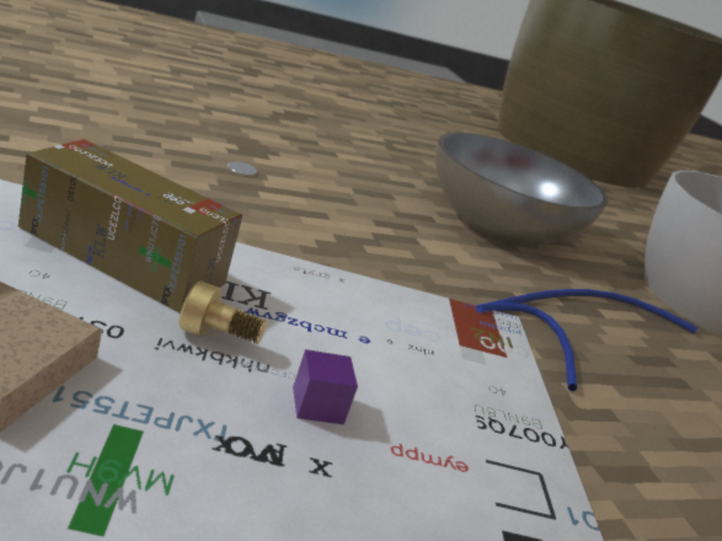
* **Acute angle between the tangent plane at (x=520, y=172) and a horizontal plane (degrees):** 64
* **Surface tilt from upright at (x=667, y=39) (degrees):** 0
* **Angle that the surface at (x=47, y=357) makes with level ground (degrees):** 2
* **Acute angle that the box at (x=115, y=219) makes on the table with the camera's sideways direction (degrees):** 23
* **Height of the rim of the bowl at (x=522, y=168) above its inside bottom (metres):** 0.042
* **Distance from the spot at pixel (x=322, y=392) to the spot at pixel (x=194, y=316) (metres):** 0.065
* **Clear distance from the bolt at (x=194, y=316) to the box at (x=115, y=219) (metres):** 0.005
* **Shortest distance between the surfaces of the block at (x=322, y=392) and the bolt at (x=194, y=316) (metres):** 0.022
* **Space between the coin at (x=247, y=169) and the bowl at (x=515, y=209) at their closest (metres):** 0.127
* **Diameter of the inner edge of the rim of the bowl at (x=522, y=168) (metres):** 0.119
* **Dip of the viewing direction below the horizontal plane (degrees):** 26
